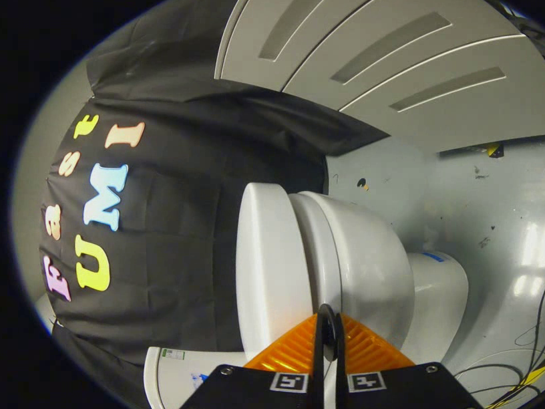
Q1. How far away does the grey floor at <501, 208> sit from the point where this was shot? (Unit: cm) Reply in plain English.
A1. Looks like 24.1 cm.

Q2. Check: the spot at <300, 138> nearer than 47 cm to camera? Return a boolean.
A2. False

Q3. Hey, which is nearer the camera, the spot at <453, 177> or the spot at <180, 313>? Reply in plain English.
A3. The spot at <453, 177> sits closer.

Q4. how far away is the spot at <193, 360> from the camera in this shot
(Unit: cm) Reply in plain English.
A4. I'd estimate 35.2 cm.

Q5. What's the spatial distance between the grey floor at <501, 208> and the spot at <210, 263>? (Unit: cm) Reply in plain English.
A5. Approximately 105.9 cm.

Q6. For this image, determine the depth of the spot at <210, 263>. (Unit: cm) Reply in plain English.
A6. 95.4 cm or so.

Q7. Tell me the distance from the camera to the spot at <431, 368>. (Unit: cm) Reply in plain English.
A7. I'd estimate 4.4 cm.

